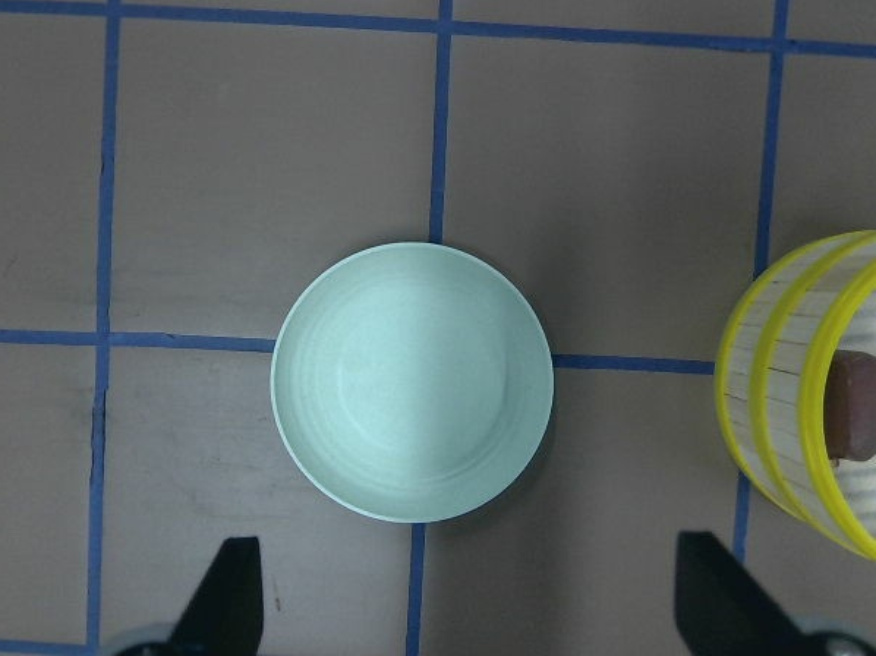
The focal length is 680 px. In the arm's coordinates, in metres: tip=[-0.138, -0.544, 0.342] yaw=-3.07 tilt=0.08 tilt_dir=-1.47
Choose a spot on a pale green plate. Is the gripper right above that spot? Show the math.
Pale green plate: at (412, 374)
Going straight down, the gripper lands at: (429, 372)
Error right in the picture ≈ -0.013 m
Error up in the picture ≈ -0.001 m
Picture right, in the arm's axes = (cos(yaw), sin(yaw)) = (cos(-3.07), sin(-3.07)) = (-0.997, -0.072)
Picture up, in the arm's axes = (-sin(yaw), cos(yaw)) = (0.072, -0.997)
Move = error right × picture right + error up × picture up = -0.013 × (-0.997, -0.072) + (-0.001) × (0.072, -0.997) = (0.013, 0.002) m
Goal = tip + move = (-0.138, -0.544) + (0.013, 0.002) = (-0.125, -0.542) m
Distance to move = √(0.013² + 0.002²) = 0.013 m
Lined up (within 0.02 m)? 0.013 < 0.02, so yes
